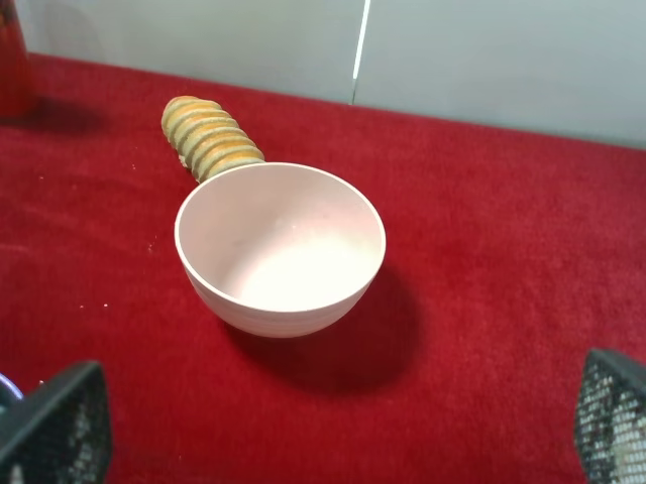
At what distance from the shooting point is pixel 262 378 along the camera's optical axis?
16.68 inches

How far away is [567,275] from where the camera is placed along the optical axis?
20.82 inches

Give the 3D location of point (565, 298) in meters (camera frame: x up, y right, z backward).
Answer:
(-0.046, 0.198, -0.510)

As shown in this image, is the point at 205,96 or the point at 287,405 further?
the point at 205,96

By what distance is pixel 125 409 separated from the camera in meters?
0.40

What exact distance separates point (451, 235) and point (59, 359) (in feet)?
1.08

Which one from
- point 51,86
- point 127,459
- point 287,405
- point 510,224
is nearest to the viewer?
point 127,459

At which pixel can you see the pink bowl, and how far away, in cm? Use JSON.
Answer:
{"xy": [280, 246], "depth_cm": 49.7}

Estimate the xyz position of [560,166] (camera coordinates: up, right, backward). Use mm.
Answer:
(79, 243, -638)

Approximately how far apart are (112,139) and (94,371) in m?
0.52

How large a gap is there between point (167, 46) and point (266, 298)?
34.6 centimetres

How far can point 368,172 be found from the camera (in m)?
0.59

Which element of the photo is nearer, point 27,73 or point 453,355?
point 453,355

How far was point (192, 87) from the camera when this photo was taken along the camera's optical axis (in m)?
0.66

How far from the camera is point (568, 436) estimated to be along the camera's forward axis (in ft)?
1.39

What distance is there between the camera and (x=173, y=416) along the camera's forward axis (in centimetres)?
39.7

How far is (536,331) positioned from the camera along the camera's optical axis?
0.48 meters

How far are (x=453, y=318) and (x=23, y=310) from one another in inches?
12.46
